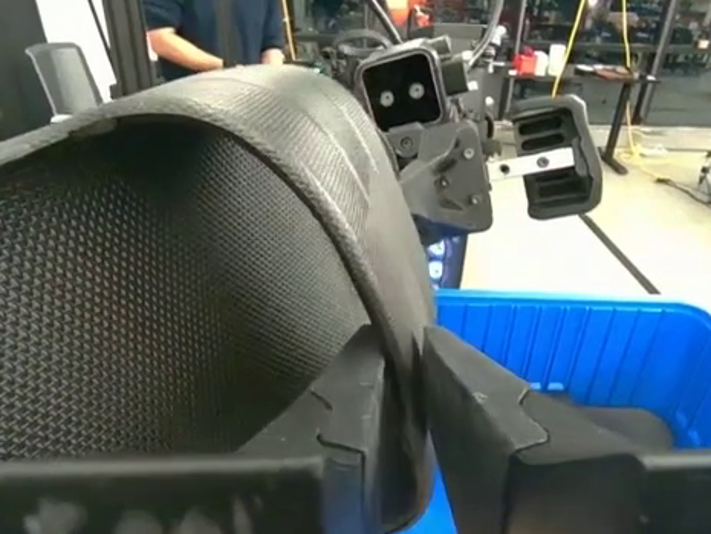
The distance from the camera to the spot at (415, 481) comes out to 10.1 cm.
Of the spot at (360, 380) and the spot at (185, 150), the lower depth value goes to the spot at (360, 380).
The camera is separated from the spot at (664, 256) by 301.4 cm.
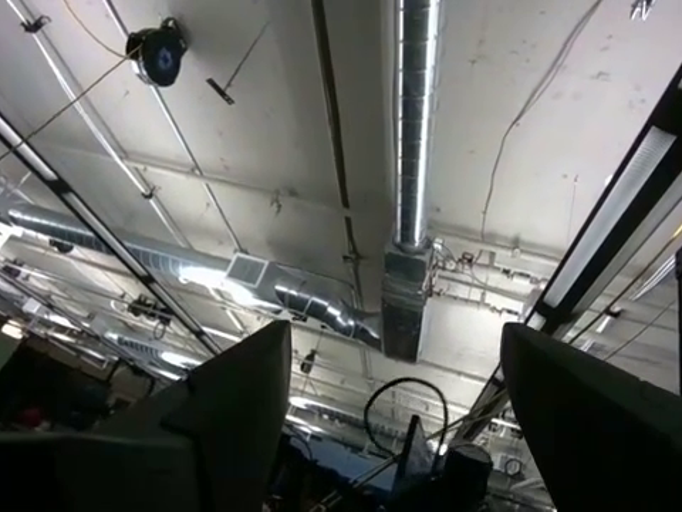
The distance from the camera to the spot at (60, 481) comes out to 3.6 cm.
Of the spot at (151, 467) and the spot at (549, 400), the lower depth value goes to the spot at (151, 467).
The camera is separated from the spot at (554, 421) by 8.1 cm.
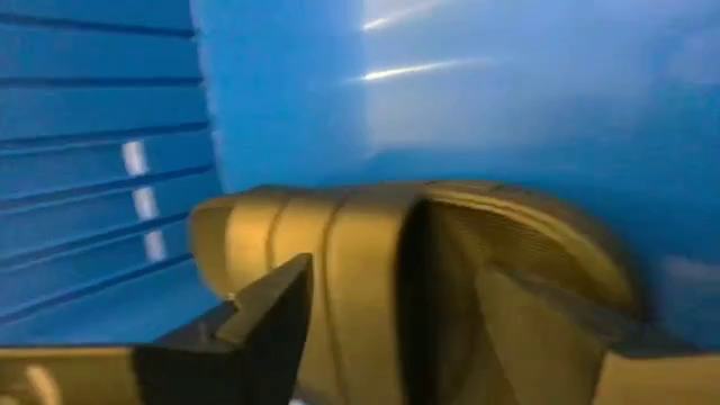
The distance from the camera to the spot at (276, 164) comes out to 23.3 cm.
Of the spot at (594, 279) and the spot at (375, 34), the lower depth value goes to the spot at (594, 279).
The camera is separated from the spot at (358, 71) by 17.3 cm.
